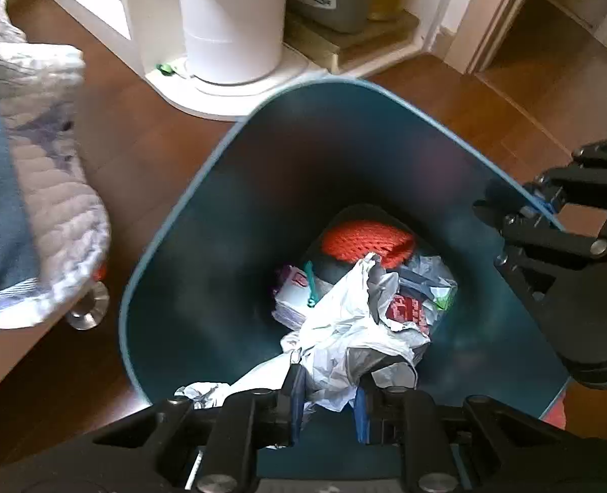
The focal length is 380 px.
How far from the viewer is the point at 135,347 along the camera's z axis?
204 mm

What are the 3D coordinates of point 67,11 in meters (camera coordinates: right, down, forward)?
(-0.641, -0.648, 0.732)

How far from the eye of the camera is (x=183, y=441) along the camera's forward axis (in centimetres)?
8.0

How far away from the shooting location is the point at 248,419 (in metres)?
0.08

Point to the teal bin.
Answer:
(166, 229)

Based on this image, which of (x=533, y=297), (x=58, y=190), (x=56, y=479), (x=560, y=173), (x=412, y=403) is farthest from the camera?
(x=58, y=190)

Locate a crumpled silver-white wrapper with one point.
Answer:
[352, 340]

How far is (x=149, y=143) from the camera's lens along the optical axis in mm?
575

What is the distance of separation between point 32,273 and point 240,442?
20.1cm

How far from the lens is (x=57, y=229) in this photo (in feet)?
0.70

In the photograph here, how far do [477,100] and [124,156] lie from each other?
66.1cm

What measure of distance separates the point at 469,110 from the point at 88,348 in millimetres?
756

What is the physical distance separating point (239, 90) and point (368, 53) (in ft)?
0.81

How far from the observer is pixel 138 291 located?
20.2cm

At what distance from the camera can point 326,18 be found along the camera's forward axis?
582 millimetres

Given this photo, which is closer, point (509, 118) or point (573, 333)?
point (573, 333)

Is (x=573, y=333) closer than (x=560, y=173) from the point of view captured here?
Yes

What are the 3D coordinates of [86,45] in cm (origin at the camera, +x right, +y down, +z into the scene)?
(-49.0, -46.2, 67.1)

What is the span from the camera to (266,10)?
20.11 inches
